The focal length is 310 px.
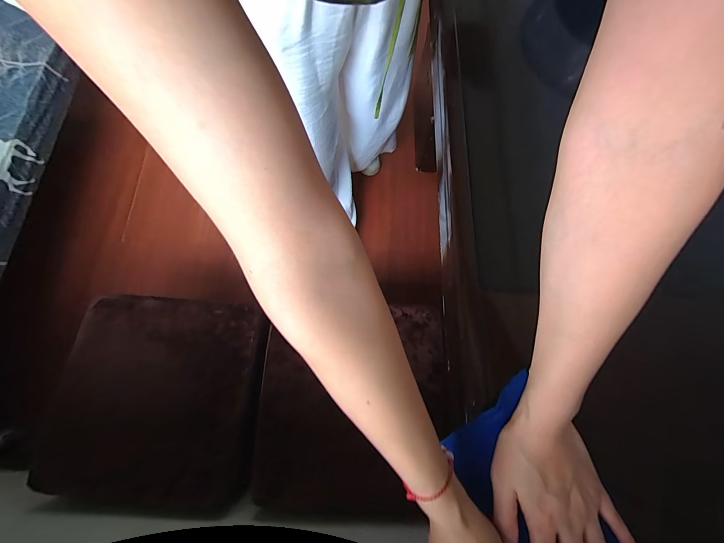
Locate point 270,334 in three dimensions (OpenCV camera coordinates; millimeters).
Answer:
(-210, 145, 707)

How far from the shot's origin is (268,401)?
651 mm

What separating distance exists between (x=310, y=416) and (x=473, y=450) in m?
0.43

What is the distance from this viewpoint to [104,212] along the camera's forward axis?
3.565 feet

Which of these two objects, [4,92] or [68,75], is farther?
[68,75]

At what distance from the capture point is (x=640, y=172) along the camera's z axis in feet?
0.58

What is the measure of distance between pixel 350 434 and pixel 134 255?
988mm

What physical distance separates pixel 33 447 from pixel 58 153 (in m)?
0.86

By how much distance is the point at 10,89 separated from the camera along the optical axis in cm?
90.5

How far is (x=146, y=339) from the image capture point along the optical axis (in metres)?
0.74

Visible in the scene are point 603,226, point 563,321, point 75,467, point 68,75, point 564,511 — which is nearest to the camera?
point 603,226

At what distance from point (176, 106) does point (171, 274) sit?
1.10 m

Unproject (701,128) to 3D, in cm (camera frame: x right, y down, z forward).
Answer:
(17.4, -7.3, 15.7)

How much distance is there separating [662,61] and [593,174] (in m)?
0.06

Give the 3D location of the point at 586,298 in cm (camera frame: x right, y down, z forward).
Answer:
(15.8, 1.9, 21.5)

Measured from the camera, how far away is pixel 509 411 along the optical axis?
307 millimetres

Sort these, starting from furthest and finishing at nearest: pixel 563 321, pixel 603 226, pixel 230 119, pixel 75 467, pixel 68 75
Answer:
pixel 68 75, pixel 75 467, pixel 563 321, pixel 603 226, pixel 230 119

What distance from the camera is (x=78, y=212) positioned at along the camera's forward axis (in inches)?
40.17

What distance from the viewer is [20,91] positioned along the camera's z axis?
910 millimetres

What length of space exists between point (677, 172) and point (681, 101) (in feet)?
0.12

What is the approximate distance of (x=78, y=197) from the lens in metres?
1.01

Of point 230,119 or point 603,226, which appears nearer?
point 230,119

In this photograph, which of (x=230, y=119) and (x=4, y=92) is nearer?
(x=230, y=119)
